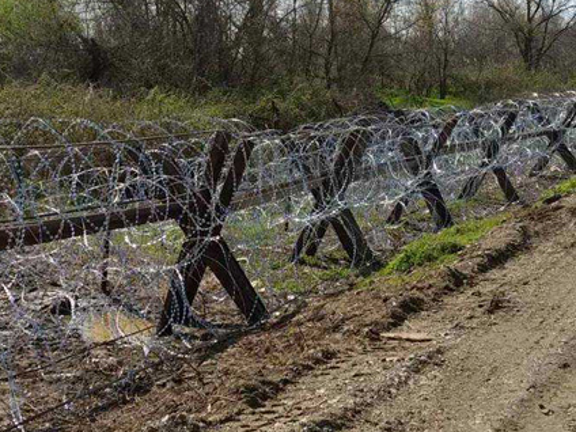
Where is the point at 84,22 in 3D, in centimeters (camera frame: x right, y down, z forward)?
(-654, -624, 2537)

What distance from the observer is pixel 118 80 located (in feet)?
77.0

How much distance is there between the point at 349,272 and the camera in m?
7.92

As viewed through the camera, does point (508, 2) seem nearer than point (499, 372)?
No

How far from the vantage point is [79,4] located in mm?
25450

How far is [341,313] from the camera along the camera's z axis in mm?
6279

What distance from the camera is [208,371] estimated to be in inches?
203

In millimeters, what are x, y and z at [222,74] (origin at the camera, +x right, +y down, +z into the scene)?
(-2054, -4414, 24891)

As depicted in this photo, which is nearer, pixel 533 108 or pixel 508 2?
pixel 533 108

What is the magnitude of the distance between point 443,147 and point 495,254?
2.29 metres

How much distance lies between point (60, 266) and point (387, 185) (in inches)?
210

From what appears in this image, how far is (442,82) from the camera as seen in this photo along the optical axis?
3727 centimetres

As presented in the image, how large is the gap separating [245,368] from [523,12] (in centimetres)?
4421

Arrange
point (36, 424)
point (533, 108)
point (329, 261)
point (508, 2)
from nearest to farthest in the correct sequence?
point (36, 424) < point (329, 261) < point (533, 108) < point (508, 2)

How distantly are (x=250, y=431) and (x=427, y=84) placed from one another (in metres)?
33.9

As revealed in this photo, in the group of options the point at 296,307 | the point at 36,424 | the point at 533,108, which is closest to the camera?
the point at 36,424

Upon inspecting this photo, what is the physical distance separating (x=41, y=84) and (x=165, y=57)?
452cm

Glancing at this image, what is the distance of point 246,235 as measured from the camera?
767 cm

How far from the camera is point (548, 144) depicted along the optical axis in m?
13.4

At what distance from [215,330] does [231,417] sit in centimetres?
180

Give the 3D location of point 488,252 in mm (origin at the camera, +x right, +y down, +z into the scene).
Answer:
(1846, 327, 7723)

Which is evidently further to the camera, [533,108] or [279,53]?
[279,53]

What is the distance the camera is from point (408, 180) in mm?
9064
